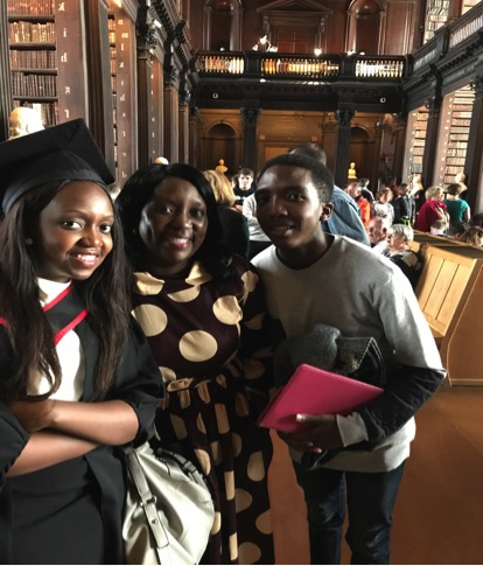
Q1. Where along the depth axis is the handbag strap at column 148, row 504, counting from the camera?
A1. 1.49 m.

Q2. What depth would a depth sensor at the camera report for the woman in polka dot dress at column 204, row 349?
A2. 1.58 m.

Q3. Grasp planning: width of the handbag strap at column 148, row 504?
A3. 0.03 m.

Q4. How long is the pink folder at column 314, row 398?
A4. 0.28 m.

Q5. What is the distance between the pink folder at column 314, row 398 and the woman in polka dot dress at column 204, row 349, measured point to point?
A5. 0.28 m.

